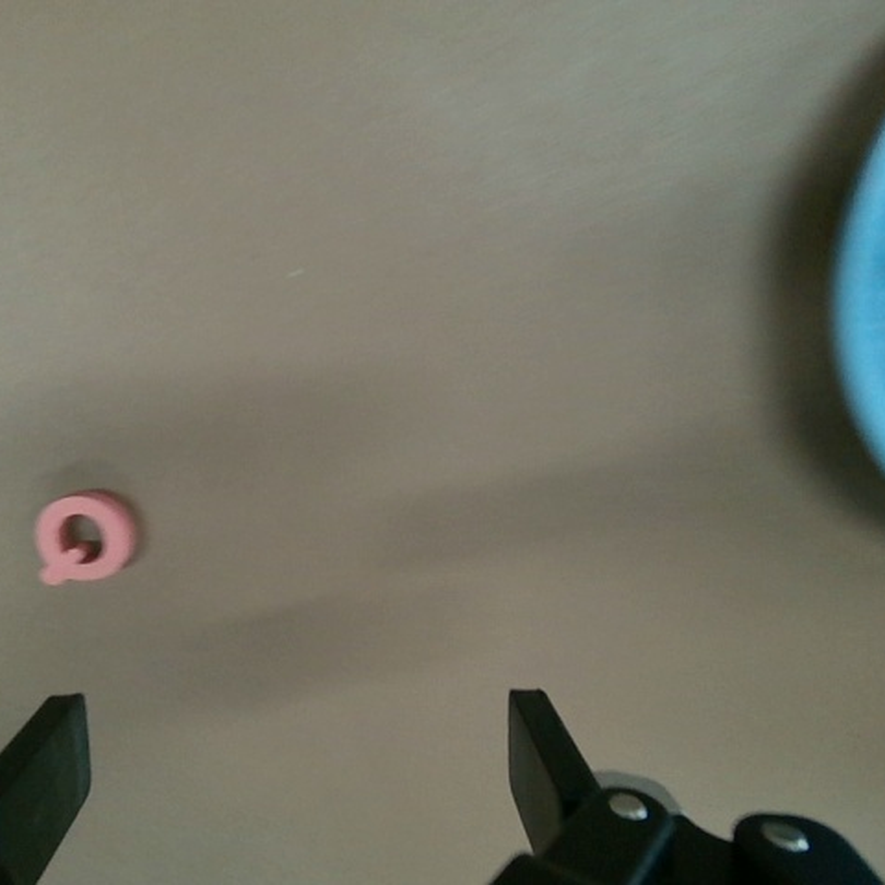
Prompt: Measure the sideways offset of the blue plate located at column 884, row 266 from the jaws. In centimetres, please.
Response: Probably 17.9 cm to the right.

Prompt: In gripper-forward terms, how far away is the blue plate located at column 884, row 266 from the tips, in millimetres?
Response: It's 67 mm.

